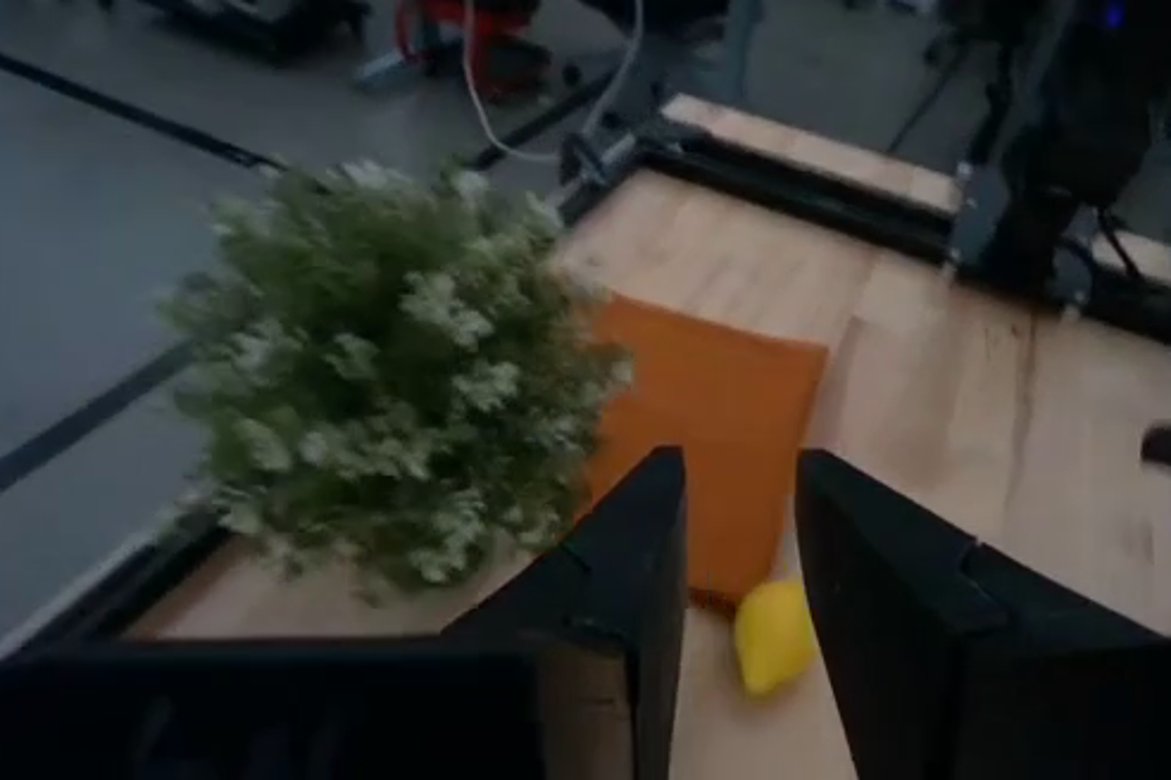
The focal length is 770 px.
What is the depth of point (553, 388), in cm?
30.1
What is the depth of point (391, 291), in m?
0.282
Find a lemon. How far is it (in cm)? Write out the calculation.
Location: (774, 633)
Edges: (762, 581), (783, 688)
Size in the image = √((783 − 762)² + (688 − 581)²) = 109 px
Physical size ≈ 5.1 cm
Depth = focal length × physical size ÷ size in the image = 770 × 5.1 ÷ 109 = 36.0 cm
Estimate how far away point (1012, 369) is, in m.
0.605
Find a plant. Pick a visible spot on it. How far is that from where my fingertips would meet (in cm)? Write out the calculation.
Where the fingertips would meet: at (745, 494), depth ≈ 11.0 cm
Plant: at (396, 376), depth ≈ 27.9 cm
Forward = object depth − fingertip depth = 27.9 − 11.0 = 16.9 cm
Right of the fingertips ≈ -11.1 cm
Down from the fingertips ≈ -1.3 cm
Distance = √(forward² + right² + down²) = √(16.9² + (-11.1)² + (-1.3)²) = 20.3 cm
